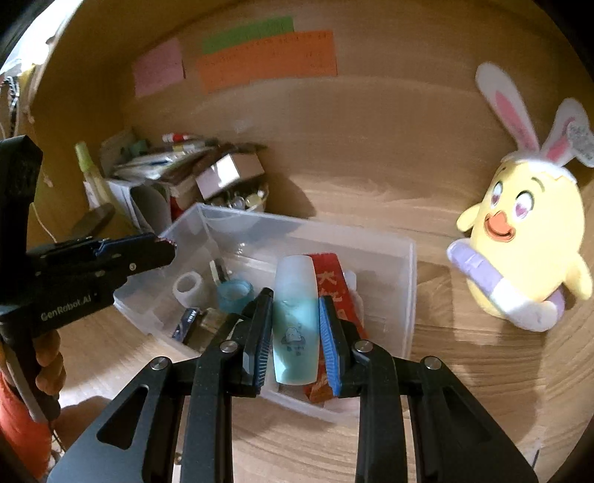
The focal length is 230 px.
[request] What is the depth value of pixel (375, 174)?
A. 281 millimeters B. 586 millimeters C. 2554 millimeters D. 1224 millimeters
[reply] A. 281 millimeters
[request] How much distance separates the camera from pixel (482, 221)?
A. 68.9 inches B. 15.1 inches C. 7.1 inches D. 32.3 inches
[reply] C. 7.1 inches
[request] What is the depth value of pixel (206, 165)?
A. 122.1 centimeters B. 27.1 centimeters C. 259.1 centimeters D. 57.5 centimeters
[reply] B. 27.1 centimeters
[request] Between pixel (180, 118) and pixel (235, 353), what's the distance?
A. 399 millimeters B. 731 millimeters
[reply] A. 399 millimeters
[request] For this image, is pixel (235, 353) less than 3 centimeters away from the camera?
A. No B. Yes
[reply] A. No
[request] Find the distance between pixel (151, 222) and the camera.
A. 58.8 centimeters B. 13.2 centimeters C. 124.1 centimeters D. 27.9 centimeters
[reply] D. 27.9 centimeters
